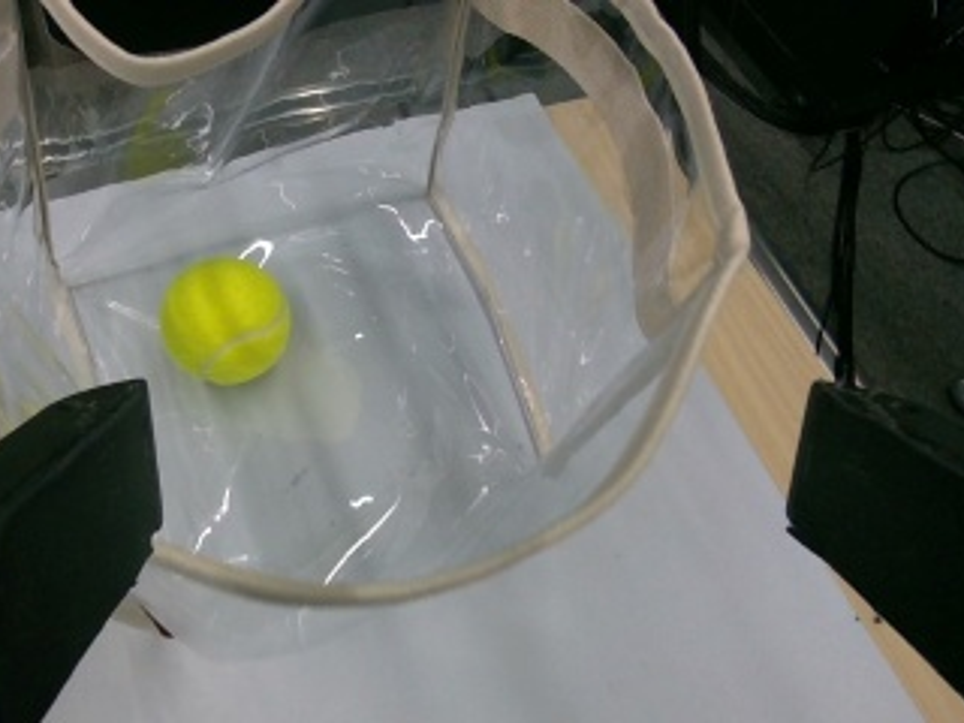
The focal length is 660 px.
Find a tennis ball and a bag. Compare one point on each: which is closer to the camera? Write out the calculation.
Tennis ball: at (224, 308), depth ≈ 32.5 cm
Bag: at (332, 146), depth ≈ 43.4 cm
Compare the depths: 32.5 < 43.4
Closer: tennis ball
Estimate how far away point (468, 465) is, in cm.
36.4
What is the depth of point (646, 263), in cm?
24.2
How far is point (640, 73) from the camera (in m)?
0.242
